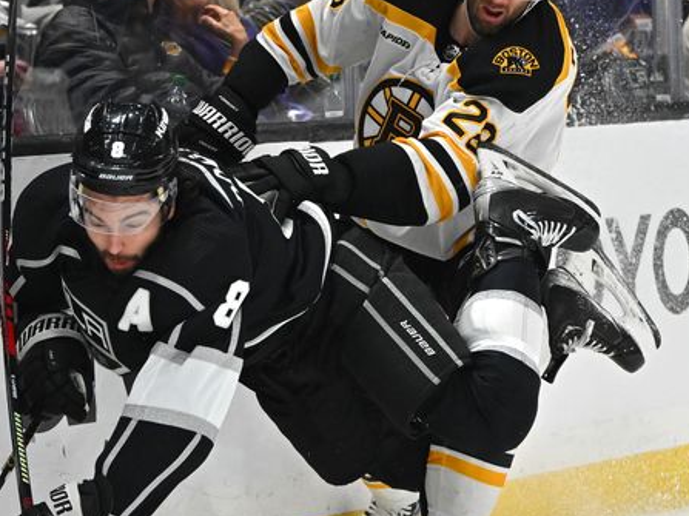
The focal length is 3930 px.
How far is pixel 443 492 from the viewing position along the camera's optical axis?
711 cm

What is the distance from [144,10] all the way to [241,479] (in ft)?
3.27

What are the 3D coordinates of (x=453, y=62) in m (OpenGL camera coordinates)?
(0.21, 0.37, -7.39)

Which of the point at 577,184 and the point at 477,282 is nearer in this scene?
the point at 477,282

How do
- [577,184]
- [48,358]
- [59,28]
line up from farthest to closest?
[577,184], [59,28], [48,358]

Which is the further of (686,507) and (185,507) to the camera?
(686,507)

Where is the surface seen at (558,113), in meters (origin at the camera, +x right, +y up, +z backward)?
(0.40, 0.27, -7.43)

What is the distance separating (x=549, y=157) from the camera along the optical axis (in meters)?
7.51

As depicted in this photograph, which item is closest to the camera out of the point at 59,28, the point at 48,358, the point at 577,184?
the point at 48,358

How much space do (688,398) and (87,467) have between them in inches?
116

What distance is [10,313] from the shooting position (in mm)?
6554

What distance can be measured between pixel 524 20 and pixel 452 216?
382 mm

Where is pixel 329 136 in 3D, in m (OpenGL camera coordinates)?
(-0.03, 0.27, -8.63)

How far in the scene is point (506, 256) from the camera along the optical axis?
23.8 ft

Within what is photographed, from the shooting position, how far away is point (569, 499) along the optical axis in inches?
377

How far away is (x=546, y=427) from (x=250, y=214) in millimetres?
3195

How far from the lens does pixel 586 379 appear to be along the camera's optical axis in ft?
31.9

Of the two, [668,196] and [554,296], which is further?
[668,196]

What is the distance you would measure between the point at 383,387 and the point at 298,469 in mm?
1477

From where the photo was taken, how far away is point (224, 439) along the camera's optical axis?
8.12m

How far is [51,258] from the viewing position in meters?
6.40

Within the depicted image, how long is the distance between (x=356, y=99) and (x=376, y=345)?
1.76 metres

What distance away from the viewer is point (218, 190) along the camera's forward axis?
6310 millimetres
